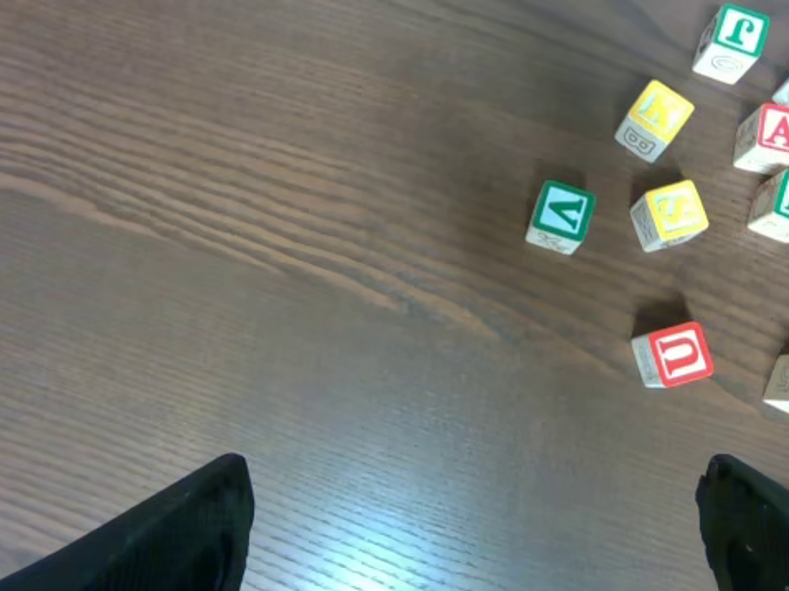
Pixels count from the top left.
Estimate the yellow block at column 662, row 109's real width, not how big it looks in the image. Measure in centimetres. 2.9 centimetres
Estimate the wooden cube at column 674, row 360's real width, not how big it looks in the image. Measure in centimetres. 3.8 centimetres
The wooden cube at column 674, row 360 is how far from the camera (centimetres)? Somewhere near 29.0 centimetres.
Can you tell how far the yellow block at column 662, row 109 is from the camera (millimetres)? Roughly 312 millimetres from the viewpoint.
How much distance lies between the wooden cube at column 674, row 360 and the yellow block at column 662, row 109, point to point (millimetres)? Estimated: 146 millimetres.
